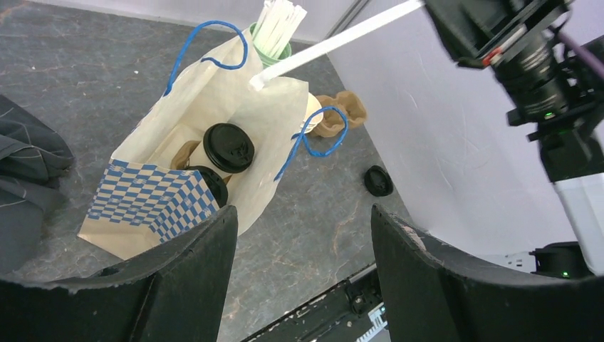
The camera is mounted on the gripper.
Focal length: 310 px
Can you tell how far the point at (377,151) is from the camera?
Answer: ~98.0 cm
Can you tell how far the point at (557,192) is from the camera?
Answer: ~39.9 cm
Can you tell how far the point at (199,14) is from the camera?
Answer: ~78.0 cm
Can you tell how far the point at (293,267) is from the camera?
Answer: ~63.2 cm
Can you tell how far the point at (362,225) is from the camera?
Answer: ~79.9 cm
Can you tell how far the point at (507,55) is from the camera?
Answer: ~30.6 cm
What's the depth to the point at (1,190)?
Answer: ~34.4 cm
